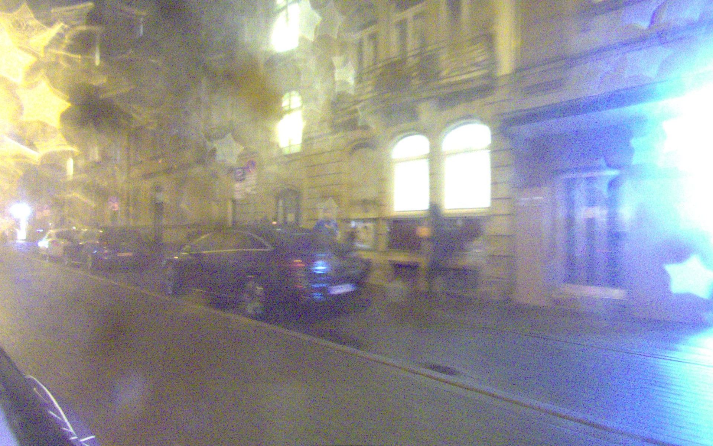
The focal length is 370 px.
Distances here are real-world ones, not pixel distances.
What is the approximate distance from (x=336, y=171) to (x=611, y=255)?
6542 mm

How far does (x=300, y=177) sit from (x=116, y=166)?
16.2 metres

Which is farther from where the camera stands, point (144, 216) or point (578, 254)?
point (144, 216)

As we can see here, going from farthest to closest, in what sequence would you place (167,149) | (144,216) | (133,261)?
(144,216) > (167,149) > (133,261)

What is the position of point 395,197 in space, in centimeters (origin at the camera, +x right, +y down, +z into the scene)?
(111, -58, 933)

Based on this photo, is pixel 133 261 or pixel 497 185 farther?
pixel 133 261

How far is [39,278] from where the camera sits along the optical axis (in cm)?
1150

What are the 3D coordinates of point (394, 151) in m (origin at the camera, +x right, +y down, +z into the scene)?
(1.11, -1.72, 9.36)

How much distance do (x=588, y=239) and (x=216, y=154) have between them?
39.6ft

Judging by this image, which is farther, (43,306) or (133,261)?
(133,261)

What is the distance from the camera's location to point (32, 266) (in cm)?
1572

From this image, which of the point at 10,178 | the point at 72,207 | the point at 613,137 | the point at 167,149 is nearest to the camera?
the point at 613,137

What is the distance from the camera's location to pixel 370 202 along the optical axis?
386 inches

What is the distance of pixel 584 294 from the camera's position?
21.4 ft

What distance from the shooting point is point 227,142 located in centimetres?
1349

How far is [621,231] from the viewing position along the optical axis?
6.19 m

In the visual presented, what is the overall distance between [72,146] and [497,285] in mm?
35490

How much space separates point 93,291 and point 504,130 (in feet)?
32.6

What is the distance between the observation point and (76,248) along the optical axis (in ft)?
44.8

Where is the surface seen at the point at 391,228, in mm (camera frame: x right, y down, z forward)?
(1003, 148, 9090)

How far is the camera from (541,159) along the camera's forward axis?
668cm

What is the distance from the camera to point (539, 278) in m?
6.65

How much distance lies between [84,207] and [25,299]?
983 inches
